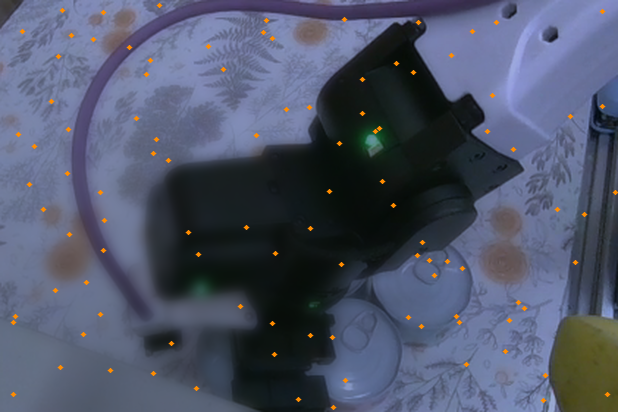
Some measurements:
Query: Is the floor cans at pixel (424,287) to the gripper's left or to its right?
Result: right
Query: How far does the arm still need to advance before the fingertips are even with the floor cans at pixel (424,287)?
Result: ~10.8 in
